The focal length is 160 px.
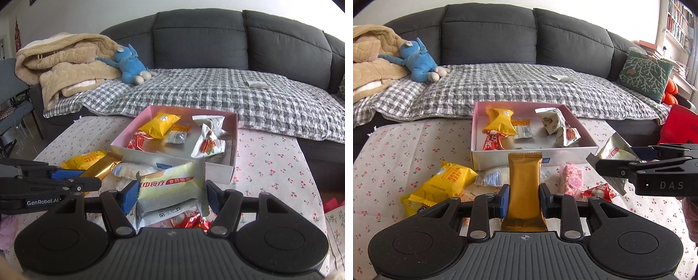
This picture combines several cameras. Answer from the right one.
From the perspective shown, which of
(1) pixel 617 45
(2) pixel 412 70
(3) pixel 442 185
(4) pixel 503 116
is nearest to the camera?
(3) pixel 442 185

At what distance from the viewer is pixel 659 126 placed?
666 mm

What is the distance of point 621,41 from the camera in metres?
0.937

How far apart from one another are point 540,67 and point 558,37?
27.9cm

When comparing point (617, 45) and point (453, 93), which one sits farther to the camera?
point (617, 45)

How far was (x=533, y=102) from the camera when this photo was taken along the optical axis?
0.458 metres

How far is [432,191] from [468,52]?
2.653ft

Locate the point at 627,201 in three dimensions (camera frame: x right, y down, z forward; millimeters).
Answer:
(197, 103, 256)

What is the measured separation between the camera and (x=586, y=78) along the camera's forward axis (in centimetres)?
79.1

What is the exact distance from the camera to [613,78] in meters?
0.998

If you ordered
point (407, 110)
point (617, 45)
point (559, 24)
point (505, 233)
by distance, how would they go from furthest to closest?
point (617, 45) → point (559, 24) → point (407, 110) → point (505, 233)

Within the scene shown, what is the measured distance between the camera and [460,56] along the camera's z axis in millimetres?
714

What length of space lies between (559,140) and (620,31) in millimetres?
1483

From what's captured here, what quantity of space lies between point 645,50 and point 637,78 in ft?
2.415

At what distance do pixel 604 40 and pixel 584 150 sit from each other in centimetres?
107.8

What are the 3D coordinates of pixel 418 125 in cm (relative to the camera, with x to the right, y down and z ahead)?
(-29.6, -6.6, 37.0)

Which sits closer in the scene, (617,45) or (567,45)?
(567,45)

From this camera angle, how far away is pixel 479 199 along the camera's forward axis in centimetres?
9.1

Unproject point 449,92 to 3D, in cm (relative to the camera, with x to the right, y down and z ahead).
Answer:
(-23.0, -16.9, 42.4)

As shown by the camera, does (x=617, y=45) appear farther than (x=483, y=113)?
Yes

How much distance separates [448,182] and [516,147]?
176 mm

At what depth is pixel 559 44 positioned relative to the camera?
81.9cm

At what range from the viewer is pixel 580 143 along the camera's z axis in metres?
0.367
